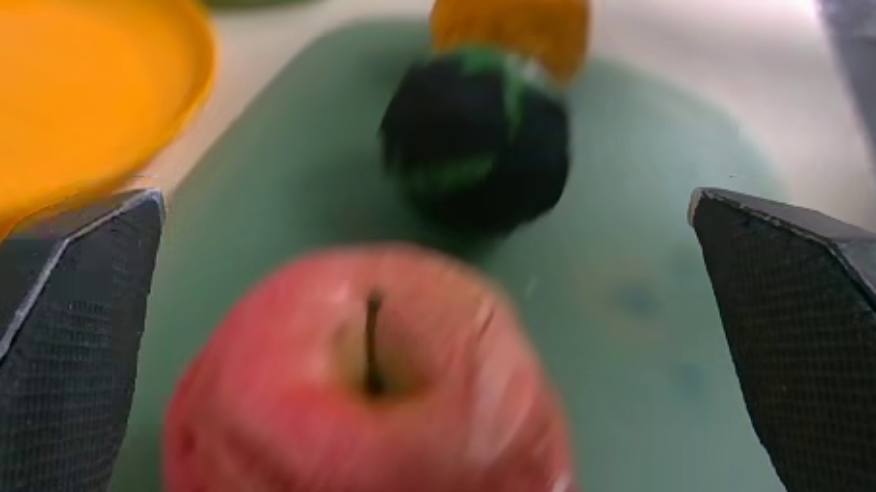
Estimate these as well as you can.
<question>The camera defines the axes x right, y up, z backward. What's the position of the dark green-and-black ball relative to it in inches?</question>
<answer>[1.4, 0.4, -8.9]</answer>
<question>Give three numbers, x, y, z, in inches: the position of the apple relative to the camera, with axes x right, y up, z backward.</question>
<answer>[0.0, -1.8, -4.7]</answer>
